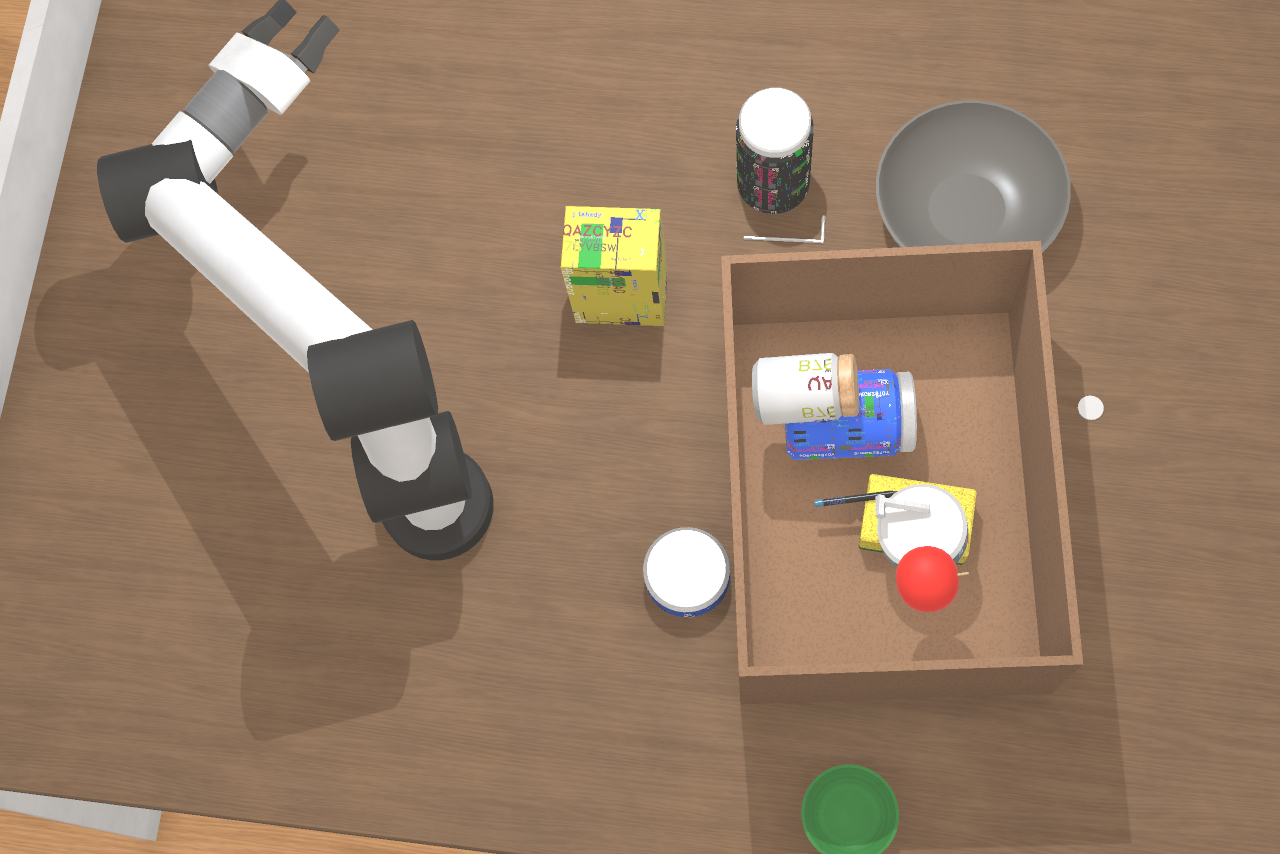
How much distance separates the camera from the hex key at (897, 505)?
Maybe 5 feet.

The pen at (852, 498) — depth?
Roughly 6 feet from the viewpoint.

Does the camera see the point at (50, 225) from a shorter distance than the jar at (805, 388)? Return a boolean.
false

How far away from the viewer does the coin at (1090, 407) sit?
About 6 feet.

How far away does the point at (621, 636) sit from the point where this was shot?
I'd estimate 6 feet.

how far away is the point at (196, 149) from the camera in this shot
About 6 feet from the camera.

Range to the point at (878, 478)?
The camera is 6 feet from the point at (878, 478).

